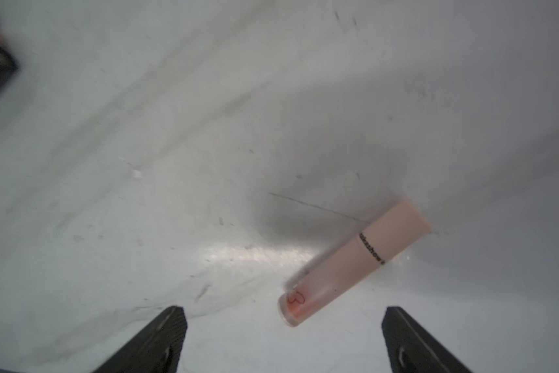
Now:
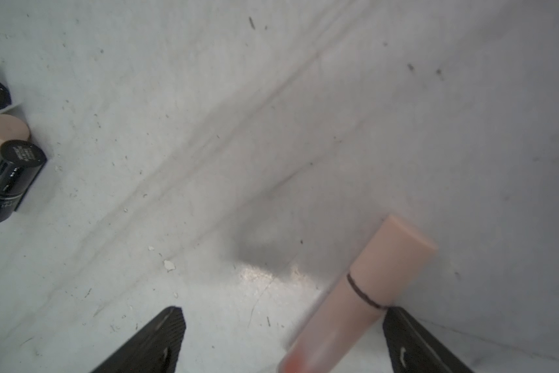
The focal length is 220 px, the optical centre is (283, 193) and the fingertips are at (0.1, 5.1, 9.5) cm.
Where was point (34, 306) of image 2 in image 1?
out of view
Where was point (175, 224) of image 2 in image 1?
[146, 135]
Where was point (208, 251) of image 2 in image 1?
[175, 160]
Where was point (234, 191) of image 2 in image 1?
[201, 107]
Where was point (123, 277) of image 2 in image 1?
[91, 187]
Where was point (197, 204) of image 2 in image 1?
[167, 117]
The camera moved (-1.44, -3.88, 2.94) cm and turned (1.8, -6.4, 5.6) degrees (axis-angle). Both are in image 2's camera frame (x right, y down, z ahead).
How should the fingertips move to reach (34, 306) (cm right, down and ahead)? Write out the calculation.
Same point in image 1: out of view, so can't triangulate
Depth by eye ≈ 19.6 cm
Right of the camera ≈ -22.4 cm
Down from the camera ≈ 9.5 cm
From the fingertips = (right, down, depth) − fingertips = (-22.4, 9.5, 19.6) − (0.1, 5.1, 9.5) = (-22.5, 4.4, 10.1) cm
Between the fingers? no
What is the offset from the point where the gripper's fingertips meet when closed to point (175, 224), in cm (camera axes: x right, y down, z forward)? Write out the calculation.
Same point in image 1: (146, 135)
Lens distortion: small, but non-square pixels can throw off triangulation
Depth by eye ≈ 12.5 cm
Right of the camera ≈ -6.2 cm
Down from the camera ≈ 1.6 cm
From the fingertips = (right, down, depth) − fingertips = (-6.2, 1.6, 12.5) − (0.1, 5.1, 9.5) = (-6.3, -3.5, 3.0) cm
Between the fingers? no
